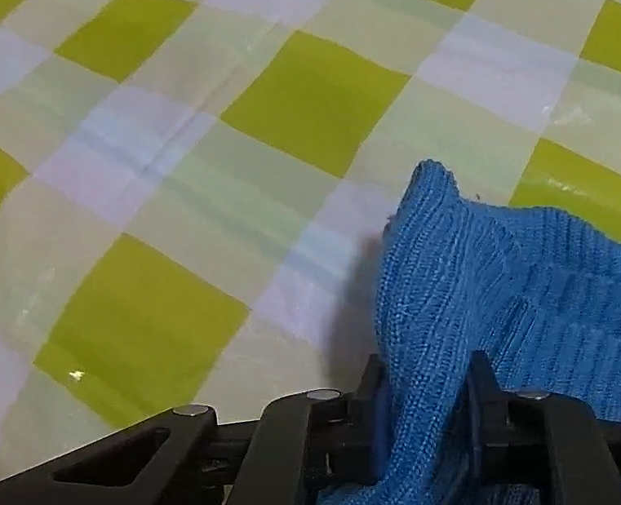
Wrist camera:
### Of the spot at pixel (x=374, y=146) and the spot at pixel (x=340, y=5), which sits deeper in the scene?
the spot at pixel (x=340, y=5)

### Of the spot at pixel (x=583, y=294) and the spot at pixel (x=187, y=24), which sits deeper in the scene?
the spot at pixel (x=187, y=24)

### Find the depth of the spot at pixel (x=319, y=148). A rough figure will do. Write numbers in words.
nine inches

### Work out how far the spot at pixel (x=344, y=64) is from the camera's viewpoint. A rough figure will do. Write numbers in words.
ten inches

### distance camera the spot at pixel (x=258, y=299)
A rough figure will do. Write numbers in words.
eight inches

